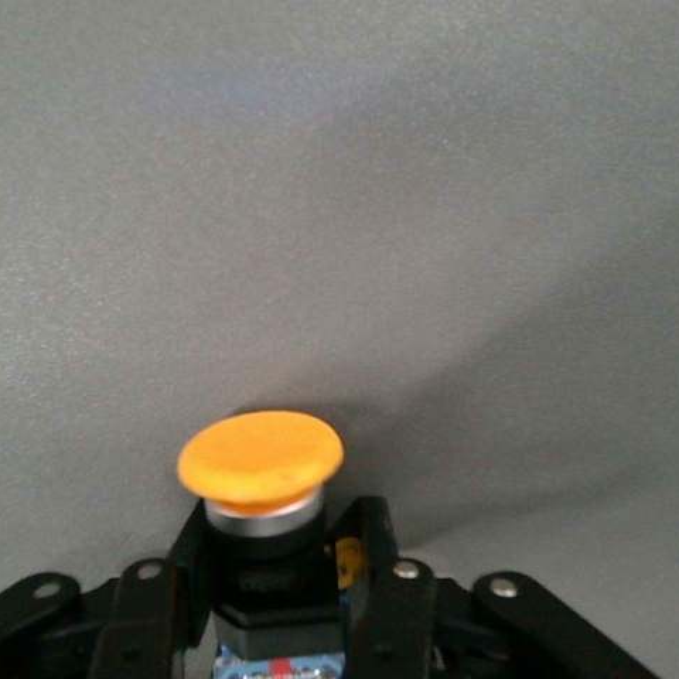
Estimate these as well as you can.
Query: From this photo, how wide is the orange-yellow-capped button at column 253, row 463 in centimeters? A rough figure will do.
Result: Around 4 cm across.
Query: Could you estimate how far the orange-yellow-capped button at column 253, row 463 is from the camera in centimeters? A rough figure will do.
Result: The depth is 13 cm.
